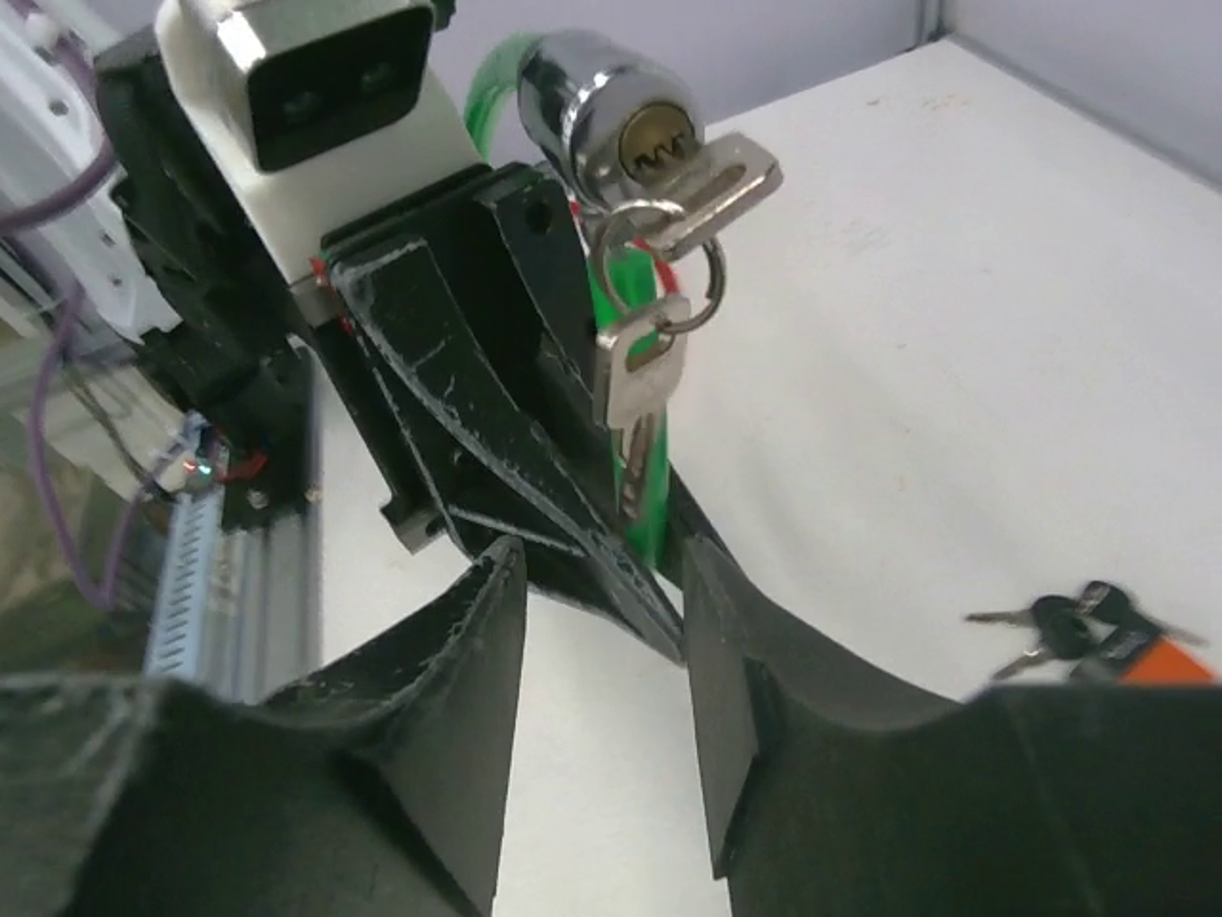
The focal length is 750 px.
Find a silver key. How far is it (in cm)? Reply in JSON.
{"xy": [732, 172], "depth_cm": 9.6}
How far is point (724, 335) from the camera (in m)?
0.564
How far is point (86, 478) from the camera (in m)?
0.947
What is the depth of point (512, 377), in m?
0.205
